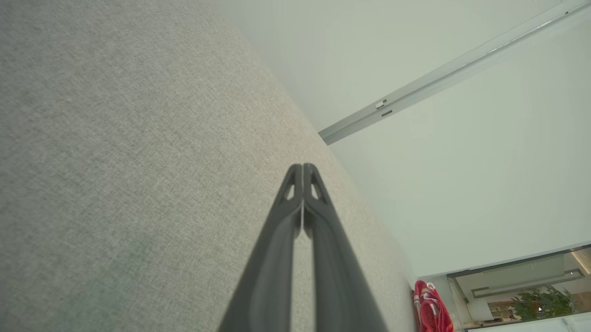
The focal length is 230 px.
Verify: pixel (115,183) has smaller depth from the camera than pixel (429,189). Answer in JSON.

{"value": true}

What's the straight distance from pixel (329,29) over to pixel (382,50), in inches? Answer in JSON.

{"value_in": 5.8}

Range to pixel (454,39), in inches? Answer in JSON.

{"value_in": 20.0}

